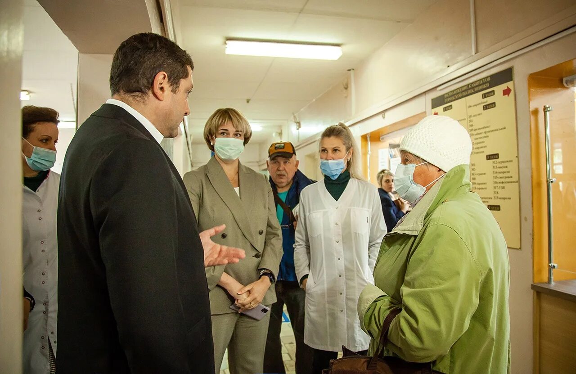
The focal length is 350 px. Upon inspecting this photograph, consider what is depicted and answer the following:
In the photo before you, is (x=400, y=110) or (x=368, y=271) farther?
(x=400, y=110)

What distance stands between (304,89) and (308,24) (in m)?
2.38

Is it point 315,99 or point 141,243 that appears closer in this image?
point 141,243

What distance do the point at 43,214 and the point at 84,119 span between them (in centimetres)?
60

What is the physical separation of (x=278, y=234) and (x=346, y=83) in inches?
150

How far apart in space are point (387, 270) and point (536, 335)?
171 centimetres

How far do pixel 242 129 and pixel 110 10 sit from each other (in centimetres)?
86

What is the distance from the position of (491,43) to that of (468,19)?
1.16 ft

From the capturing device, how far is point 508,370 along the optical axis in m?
1.16

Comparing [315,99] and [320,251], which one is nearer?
[320,251]

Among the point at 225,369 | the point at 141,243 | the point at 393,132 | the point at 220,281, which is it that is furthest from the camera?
the point at 393,132

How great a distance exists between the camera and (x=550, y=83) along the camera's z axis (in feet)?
7.64

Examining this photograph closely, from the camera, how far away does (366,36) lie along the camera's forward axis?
12.9 ft

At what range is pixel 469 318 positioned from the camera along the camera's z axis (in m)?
0.98

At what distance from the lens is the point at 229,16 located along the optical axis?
11.4ft

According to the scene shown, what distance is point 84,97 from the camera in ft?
6.69

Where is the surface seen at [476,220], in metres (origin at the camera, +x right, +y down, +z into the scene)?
(0.56, 0.10, 1.03)

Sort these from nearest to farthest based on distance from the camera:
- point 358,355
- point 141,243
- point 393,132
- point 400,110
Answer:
point 141,243
point 358,355
point 400,110
point 393,132

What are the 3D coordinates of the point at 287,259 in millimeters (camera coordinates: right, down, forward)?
(-5, 496, 2395)

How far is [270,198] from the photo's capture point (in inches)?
81.4

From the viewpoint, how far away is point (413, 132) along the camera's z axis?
130 cm

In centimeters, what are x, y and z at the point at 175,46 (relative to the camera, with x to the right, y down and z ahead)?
(-34, -43, 107)

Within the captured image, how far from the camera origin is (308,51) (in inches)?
166
